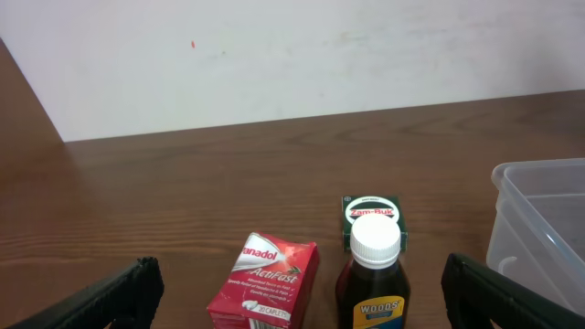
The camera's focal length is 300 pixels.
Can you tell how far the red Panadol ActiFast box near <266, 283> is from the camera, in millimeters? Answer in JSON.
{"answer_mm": 247}

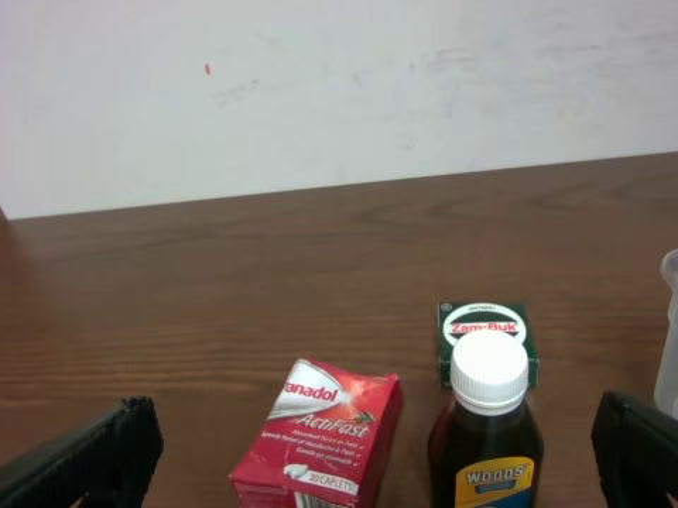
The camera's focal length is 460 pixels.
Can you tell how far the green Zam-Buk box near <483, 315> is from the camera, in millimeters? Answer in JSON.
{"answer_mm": 323}

